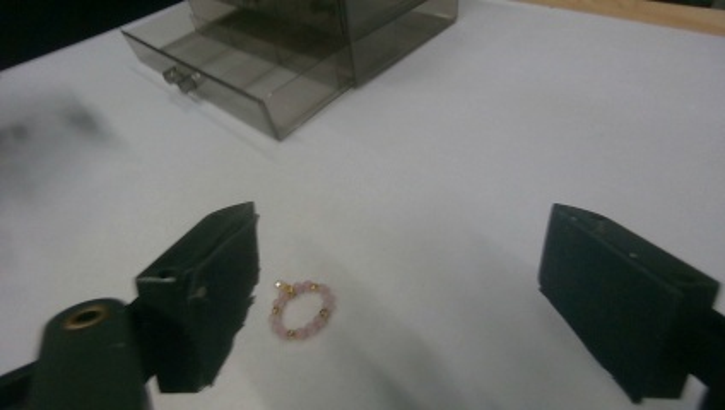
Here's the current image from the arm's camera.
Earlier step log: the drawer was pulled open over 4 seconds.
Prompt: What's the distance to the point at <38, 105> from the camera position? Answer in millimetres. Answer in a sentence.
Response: Seen from the camera, the point at <38, 105> lies at a depth of 328 mm.

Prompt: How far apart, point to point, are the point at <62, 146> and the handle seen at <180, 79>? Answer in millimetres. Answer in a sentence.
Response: A straight line from the point at <62, 146> to the handle seen at <180, 79> would be 100 mm long.

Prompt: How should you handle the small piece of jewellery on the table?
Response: Grip it gently and lift it slowly so its string isn't stretched or snapped.

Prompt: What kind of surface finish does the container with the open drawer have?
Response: Smooth, see-through smoky tint

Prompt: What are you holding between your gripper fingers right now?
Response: Nothing, the gripper is open

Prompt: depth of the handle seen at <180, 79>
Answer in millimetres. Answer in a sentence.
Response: Along the camera's viewing axis, the handle seen at <180, 79> is 287 mm out.

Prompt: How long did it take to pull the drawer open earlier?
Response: 4 seconds

